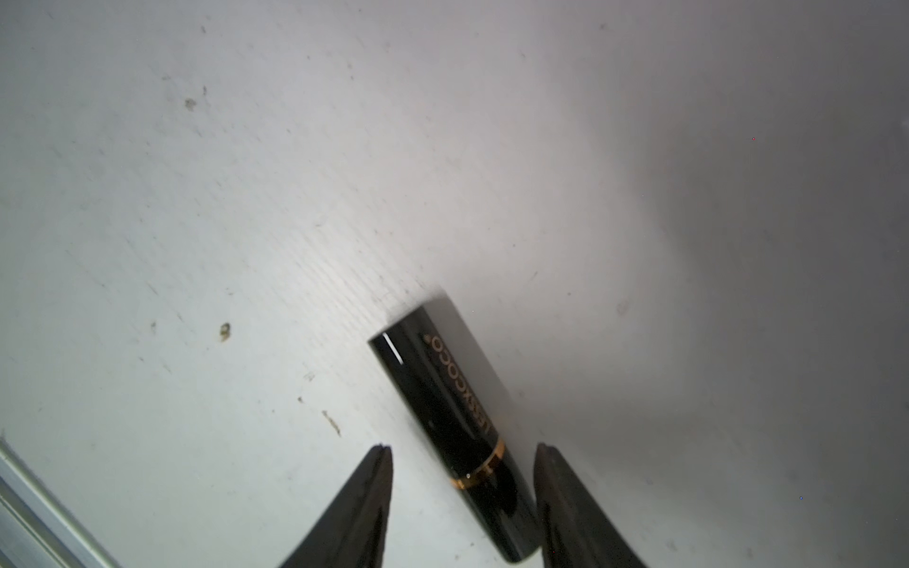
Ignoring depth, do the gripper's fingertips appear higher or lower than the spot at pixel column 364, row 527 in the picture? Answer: higher
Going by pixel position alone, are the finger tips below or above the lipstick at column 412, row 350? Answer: below
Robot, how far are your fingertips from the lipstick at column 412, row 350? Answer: 35 mm
